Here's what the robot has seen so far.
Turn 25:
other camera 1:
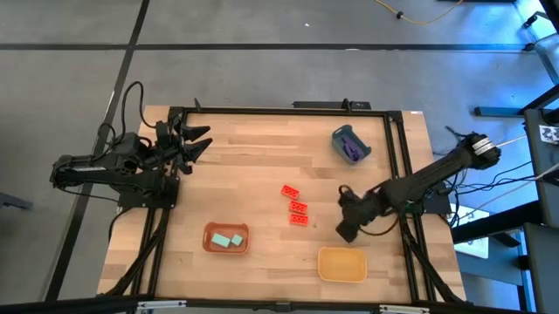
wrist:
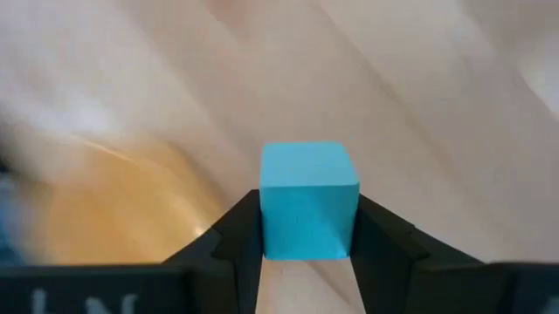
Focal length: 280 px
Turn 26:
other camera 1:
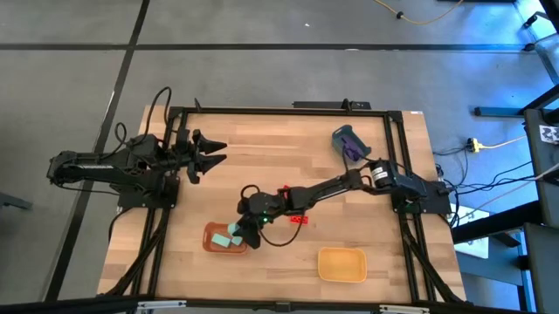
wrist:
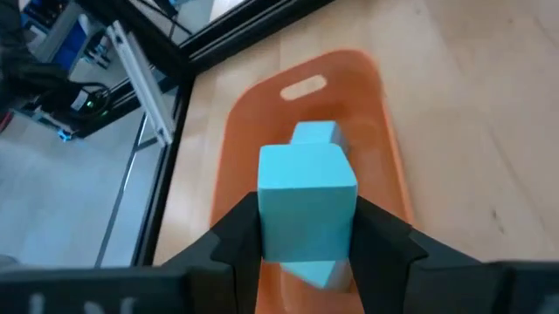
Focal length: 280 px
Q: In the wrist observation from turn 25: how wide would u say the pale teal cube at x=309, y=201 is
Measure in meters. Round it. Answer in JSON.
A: {"answer_m": 0.03}
